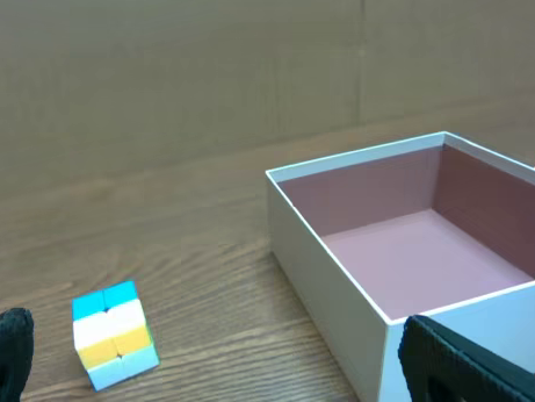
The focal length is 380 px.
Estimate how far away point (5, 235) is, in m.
0.492
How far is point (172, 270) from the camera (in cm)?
38.5
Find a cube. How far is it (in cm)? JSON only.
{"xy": [114, 342], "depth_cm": 25.9}
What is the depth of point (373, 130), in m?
0.628
